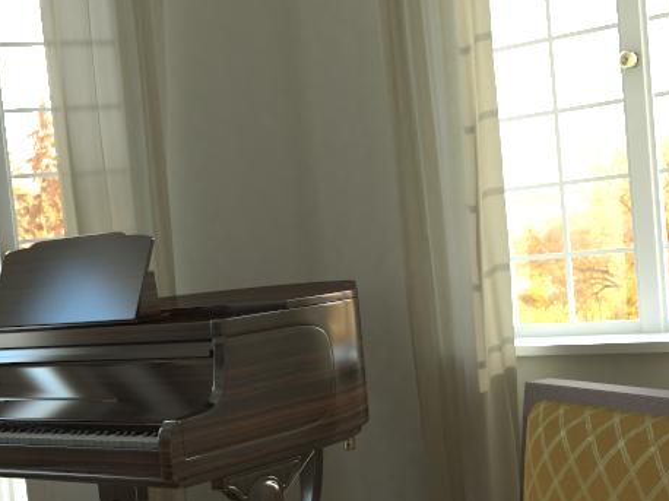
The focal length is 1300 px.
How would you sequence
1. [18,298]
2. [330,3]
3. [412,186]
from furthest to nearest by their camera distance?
1. [330,3]
2. [412,186]
3. [18,298]

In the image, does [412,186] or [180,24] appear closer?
[412,186]

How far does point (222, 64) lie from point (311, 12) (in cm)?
45

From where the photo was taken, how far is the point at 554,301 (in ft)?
18.0

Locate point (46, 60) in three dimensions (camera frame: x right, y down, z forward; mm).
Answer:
(-1226, -807, 5507)

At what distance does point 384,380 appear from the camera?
5.62m

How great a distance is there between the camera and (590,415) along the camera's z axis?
186cm

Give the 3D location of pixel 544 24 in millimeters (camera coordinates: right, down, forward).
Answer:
(835, -903, 5437)

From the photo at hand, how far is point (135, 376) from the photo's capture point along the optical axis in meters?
3.77

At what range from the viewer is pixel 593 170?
17.5 ft

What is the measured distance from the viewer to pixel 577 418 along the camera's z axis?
1.88 m

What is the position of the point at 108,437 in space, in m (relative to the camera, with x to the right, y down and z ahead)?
(-0.64, 0.53, 3.62)

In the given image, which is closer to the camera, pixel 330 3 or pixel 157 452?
pixel 157 452

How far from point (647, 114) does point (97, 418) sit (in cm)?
253

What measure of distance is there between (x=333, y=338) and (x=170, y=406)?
56 cm

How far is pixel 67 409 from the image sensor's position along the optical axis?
12.9 feet

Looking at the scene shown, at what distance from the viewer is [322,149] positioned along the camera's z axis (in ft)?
18.8

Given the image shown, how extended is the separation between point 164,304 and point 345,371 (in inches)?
30.7

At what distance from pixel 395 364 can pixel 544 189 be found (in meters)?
0.95

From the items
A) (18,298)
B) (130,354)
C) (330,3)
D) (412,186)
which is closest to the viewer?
(130,354)

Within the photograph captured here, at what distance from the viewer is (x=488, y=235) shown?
16.6ft

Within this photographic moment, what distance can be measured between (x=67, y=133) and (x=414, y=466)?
2.04 m
